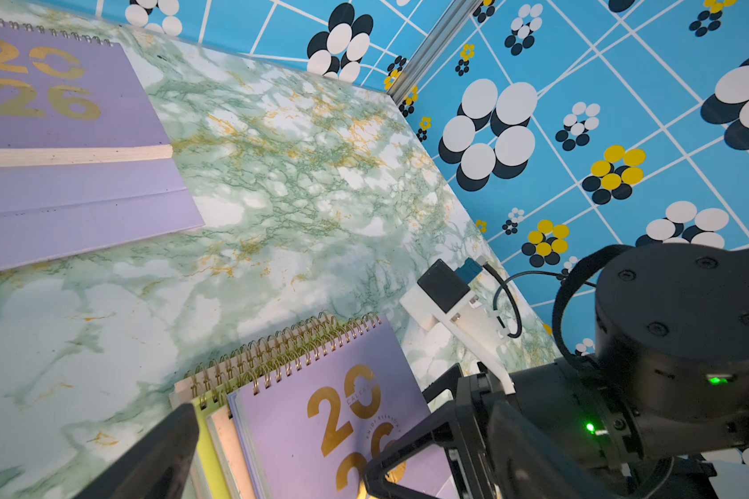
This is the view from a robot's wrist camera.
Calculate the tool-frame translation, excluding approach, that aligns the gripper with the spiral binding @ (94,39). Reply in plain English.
Move 24.4 centimetres left and 12.9 centimetres up.
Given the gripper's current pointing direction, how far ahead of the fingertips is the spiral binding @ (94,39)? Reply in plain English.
29.1 centimetres along the approach axis.
